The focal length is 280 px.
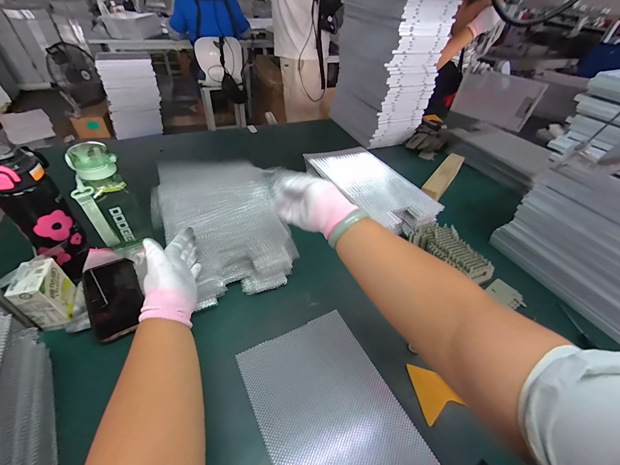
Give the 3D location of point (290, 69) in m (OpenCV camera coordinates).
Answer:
(-0.111, -0.927, 1.581)

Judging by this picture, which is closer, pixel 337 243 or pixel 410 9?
pixel 337 243

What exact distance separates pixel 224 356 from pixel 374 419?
0.260 m

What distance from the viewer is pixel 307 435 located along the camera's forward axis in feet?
1.304

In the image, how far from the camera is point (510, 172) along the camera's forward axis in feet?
2.907

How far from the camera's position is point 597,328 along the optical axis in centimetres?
54.7

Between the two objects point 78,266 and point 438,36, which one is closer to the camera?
point 78,266

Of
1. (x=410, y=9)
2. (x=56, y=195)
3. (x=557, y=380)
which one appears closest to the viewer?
(x=557, y=380)

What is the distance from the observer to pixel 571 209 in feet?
1.799

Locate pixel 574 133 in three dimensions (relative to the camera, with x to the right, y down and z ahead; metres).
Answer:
(0.497, -0.186, 0.521)

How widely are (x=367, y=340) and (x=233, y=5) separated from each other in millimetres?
2439

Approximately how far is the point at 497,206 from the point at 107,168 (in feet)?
3.056

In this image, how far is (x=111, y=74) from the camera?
1.912 m

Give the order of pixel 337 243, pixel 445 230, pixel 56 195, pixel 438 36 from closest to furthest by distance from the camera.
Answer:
pixel 337 243 < pixel 56 195 < pixel 445 230 < pixel 438 36

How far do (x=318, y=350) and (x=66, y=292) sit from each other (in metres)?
0.440

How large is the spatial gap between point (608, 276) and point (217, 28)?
7.839 ft

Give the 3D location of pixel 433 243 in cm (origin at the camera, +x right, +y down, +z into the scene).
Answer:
(28.3, 2.4, 63.5)

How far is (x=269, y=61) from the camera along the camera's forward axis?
2126mm

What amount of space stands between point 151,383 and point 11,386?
0.198 metres

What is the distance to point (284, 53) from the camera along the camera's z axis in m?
1.598

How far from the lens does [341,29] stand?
1081 mm

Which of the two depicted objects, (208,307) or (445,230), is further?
(445,230)

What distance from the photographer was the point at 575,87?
132.0cm
